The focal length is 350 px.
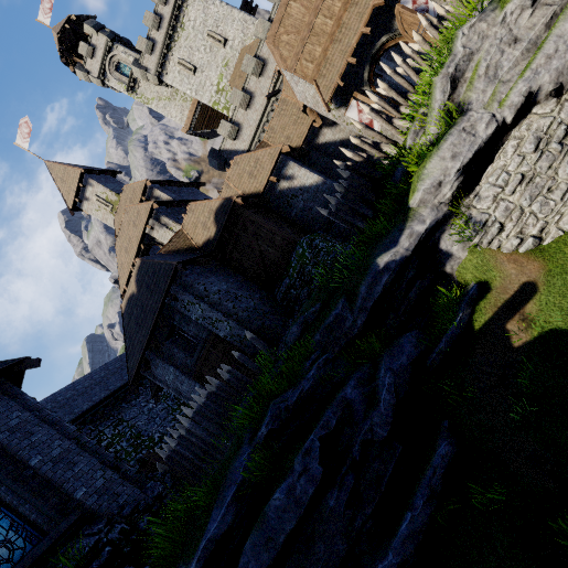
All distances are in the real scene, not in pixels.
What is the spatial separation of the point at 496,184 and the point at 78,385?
29084 mm

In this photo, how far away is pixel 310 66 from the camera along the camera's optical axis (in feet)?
57.9

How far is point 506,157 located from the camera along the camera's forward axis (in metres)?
8.82

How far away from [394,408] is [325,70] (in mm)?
16318

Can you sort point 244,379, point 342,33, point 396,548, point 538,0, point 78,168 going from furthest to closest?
point 78,168 > point 342,33 > point 244,379 > point 538,0 > point 396,548

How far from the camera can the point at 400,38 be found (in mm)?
16183

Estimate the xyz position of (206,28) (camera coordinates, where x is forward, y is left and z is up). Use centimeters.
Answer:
(3837, 818, 2751)

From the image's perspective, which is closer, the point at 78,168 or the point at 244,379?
the point at 244,379

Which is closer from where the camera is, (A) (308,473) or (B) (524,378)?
(A) (308,473)

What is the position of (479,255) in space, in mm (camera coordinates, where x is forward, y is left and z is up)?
(9375, -5405, 797)

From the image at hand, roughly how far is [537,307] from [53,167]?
125 feet

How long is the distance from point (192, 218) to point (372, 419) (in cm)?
1545

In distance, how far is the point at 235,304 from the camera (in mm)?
15504

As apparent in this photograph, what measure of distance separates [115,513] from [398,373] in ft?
26.4

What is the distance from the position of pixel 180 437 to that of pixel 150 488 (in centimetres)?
146

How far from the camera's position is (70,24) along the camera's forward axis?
154ft

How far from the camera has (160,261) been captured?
1629 cm

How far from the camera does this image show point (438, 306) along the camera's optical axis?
994 cm

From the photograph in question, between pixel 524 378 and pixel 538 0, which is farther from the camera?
pixel 538 0

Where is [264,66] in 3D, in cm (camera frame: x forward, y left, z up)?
(3220, 172, 1982)

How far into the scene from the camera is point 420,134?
427 inches

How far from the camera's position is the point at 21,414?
420 inches

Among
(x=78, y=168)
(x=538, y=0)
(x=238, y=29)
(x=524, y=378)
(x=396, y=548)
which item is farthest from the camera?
(x=238, y=29)
